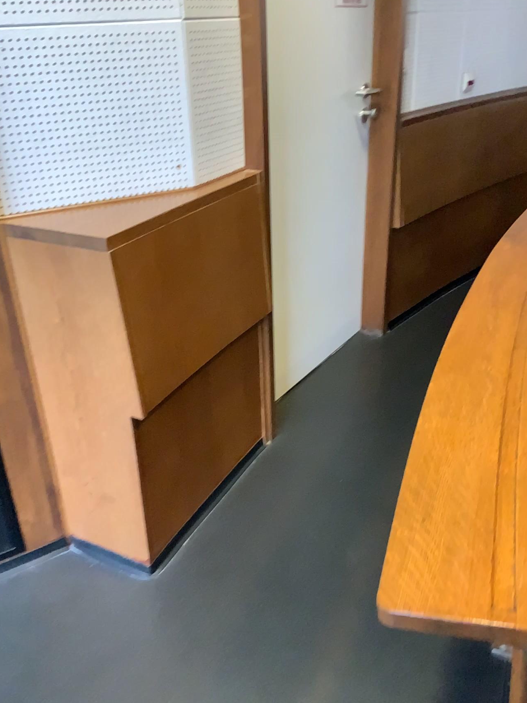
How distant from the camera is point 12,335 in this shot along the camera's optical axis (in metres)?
1.49

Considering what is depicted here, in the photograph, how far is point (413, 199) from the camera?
277 centimetres

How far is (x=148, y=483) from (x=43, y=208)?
70cm

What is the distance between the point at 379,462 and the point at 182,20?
1.36 metres

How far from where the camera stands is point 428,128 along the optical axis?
2.74 meters

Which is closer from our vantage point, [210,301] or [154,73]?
[154,73]

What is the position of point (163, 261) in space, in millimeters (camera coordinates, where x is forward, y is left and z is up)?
(1449, 221, 199)

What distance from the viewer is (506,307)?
1.18 meters

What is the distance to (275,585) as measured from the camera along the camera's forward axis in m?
1.63

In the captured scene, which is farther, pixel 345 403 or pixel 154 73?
pixel 345 403

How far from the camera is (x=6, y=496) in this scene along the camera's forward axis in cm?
164

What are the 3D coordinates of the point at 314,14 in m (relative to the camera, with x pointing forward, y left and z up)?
(2.05, -0.16, 1.05)

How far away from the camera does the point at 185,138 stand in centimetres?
157

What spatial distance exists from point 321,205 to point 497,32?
1.50 meters

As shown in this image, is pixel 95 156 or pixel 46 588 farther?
pixel 46 588

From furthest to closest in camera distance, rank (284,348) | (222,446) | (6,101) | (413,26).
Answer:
(413,26) > (284,348) > (222,446) > (6,101)

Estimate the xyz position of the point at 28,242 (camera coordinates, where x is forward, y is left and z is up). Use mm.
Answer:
(1390, 500, 231)

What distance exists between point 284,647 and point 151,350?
0.72m

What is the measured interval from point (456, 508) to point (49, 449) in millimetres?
1194

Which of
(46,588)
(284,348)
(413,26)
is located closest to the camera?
(46,588)

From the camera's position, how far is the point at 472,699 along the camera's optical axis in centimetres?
136

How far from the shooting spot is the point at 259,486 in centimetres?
197

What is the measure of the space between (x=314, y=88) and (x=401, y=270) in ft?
3.31
